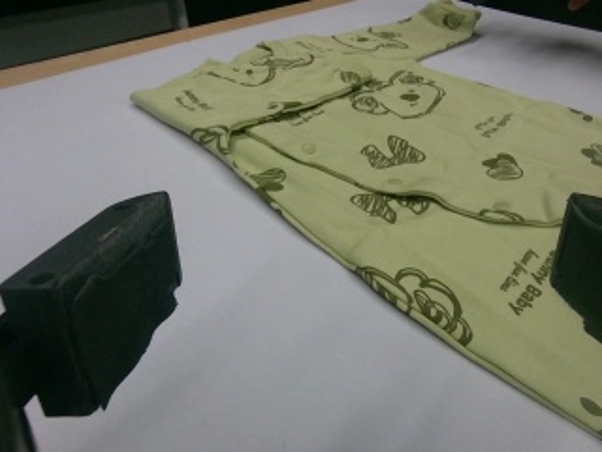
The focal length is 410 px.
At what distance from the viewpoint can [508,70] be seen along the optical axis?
38.3 cm

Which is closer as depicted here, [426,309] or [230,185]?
[426,309]

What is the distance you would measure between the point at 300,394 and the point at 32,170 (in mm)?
216

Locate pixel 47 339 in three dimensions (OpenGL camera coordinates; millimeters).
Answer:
(-37, -17, -64)

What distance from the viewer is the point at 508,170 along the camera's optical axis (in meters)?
0.249

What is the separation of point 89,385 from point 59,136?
271mm

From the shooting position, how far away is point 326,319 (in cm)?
17.4

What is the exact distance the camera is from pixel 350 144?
10.88 inches

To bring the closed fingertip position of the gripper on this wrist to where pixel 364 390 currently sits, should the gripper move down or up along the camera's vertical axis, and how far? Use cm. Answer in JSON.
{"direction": "down", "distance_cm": 5.9}

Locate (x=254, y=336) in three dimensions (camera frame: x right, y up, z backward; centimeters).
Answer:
(-1.8, -4.5, -16.9)

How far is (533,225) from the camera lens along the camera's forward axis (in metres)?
0.209

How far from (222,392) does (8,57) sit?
1.784 metres

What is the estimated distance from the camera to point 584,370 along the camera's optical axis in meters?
0.149

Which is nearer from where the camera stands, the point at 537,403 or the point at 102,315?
the point at 102,315

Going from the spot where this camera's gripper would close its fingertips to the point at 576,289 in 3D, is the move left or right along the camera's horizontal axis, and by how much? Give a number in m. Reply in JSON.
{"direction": "right", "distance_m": 0.037}

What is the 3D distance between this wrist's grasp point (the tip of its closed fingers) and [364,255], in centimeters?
8.8

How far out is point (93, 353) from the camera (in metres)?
0.068

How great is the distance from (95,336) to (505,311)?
6.37 inches

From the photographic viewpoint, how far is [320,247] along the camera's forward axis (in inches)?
8.09

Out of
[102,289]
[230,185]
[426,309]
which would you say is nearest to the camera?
[102,289]

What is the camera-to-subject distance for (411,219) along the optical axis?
0.213 metres

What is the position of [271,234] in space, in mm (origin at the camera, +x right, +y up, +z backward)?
(-15, -4, -214)

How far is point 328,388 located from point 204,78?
27.5 centimetres

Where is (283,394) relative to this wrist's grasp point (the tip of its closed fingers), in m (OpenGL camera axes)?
(-0.026, -0.060, -0.040)

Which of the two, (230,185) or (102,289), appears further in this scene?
(230,185)

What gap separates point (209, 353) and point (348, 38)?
387 millimetres

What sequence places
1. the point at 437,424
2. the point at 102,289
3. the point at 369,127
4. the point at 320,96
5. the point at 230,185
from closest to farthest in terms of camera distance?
the point at 102,289
the point at 437,424
the point at 230,185
the point at 369,127
the point at 320,96
